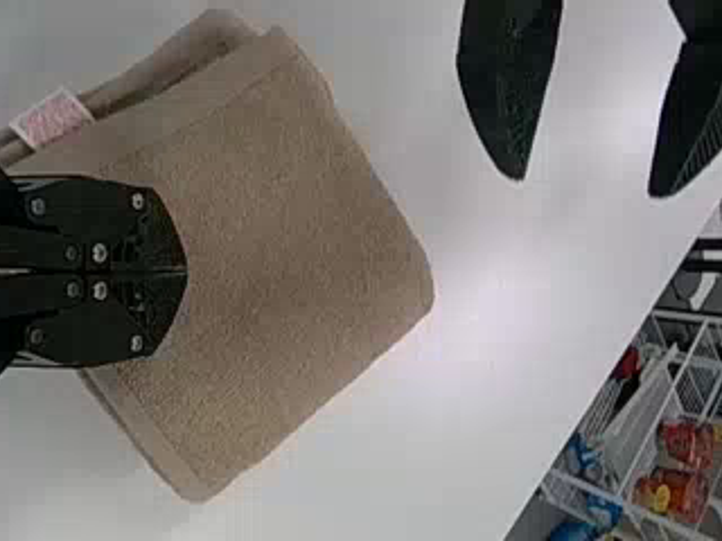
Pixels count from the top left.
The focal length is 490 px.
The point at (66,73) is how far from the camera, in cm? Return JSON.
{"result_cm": 22.6}
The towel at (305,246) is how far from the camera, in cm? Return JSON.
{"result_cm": 23.6}
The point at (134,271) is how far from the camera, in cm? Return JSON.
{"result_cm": 17.0}
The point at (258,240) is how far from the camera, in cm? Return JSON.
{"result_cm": 22.5}
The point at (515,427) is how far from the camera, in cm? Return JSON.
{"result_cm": 42.4}
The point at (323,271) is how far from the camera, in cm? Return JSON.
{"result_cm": 24.1}
